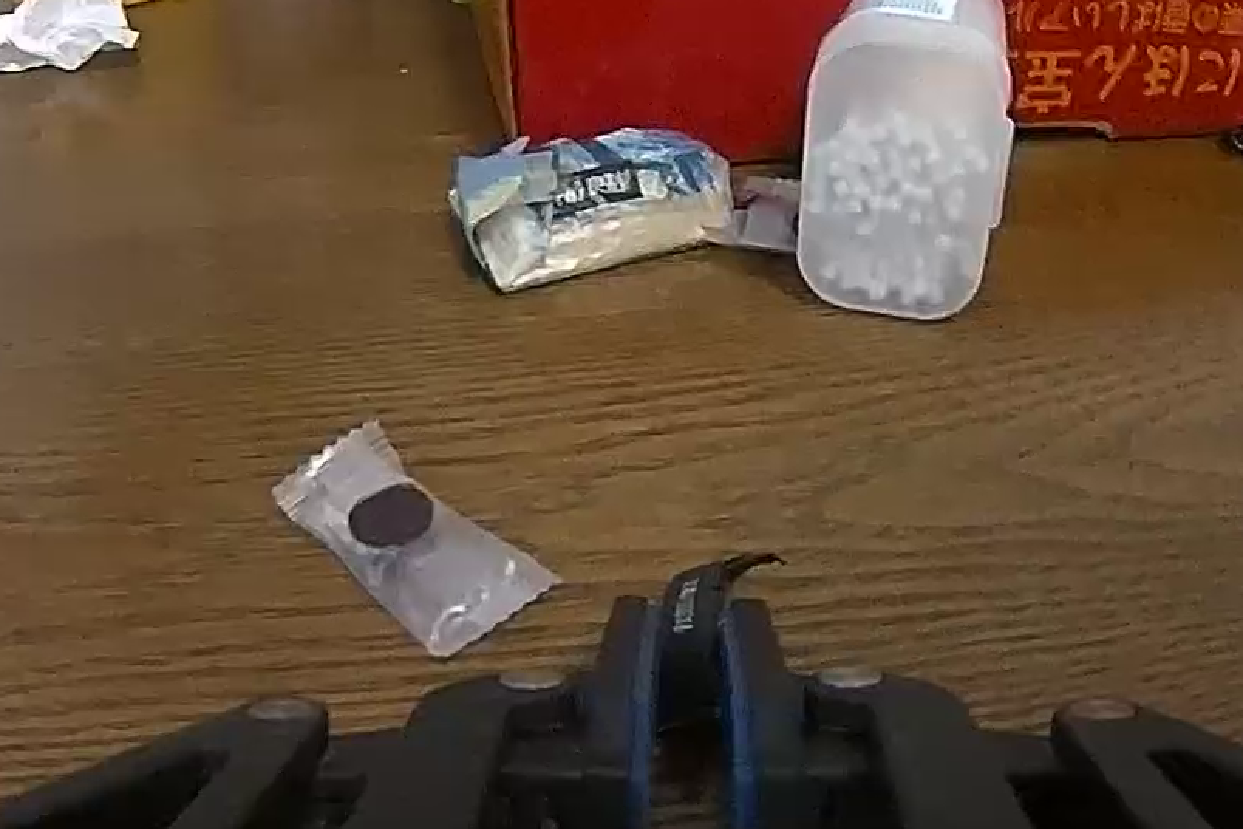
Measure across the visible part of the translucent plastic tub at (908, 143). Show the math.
Actual size ≈ 4.4 cm
Edges: (806, 134), (1009, 149)
Apparent size = sqrt((1009 - 806)^2 + (149 - 134)^2) = 204 px
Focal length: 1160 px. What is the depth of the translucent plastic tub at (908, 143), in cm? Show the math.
Depth = focal length * actual size / apparent size = 1160 * 4.4 / 204 = 25.0 cm
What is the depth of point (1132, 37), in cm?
33.5
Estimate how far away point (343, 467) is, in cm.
19.8
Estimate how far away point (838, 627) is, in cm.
18.3
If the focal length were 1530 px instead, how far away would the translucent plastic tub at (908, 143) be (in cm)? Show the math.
Depth = focal length * actual size / apparent size = 1530 * 4.4 / 204 = 33.0 cm
